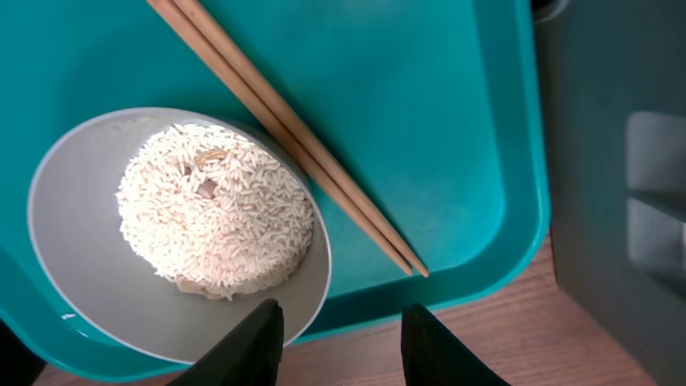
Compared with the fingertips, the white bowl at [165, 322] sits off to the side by 87mm left.
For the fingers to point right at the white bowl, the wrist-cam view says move down.
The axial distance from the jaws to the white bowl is 55mm.
